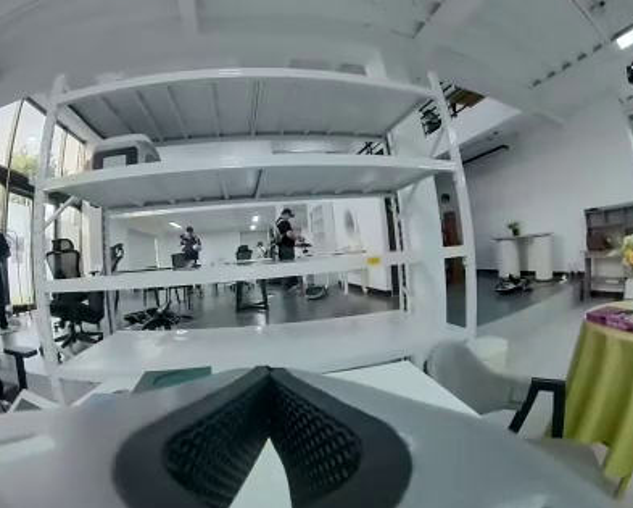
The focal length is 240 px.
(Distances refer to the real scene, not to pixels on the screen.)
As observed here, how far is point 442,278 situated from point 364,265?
93.2cm

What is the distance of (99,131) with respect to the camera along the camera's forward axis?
36.54 inches

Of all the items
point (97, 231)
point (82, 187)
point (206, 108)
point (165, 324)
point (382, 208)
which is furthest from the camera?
point (97, 231)

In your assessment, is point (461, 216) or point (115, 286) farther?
point (461, 216)

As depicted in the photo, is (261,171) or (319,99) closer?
(261,171)

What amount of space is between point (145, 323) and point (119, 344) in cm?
40.0

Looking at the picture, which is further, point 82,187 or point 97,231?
point 97,231

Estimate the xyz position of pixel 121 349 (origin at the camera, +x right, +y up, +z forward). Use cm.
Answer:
(-91.9, -47.4, 89.7)

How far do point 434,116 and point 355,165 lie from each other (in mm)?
4789

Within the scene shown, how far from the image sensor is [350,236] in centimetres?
450.6

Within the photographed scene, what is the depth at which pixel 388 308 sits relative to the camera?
303.4 cm

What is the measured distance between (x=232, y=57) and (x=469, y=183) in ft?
16.555

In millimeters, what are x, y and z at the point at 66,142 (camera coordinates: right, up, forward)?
(-5964, 2792, 3710)

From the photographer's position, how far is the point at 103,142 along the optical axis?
776 millimetres

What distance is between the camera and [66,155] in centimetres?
377.2

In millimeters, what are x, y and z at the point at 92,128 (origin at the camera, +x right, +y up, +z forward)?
(-1175, 694, 878)

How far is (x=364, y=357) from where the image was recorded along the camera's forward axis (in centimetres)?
99.2

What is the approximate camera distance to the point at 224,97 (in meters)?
0.981

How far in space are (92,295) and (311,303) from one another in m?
2.754

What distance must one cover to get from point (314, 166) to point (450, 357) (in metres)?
0.805

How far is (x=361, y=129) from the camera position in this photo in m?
1.530

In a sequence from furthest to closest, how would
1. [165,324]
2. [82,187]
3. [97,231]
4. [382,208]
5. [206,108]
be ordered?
[97,231] → [382,208] → [165,324] → [206,108] → [82,187]

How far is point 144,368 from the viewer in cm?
75.0
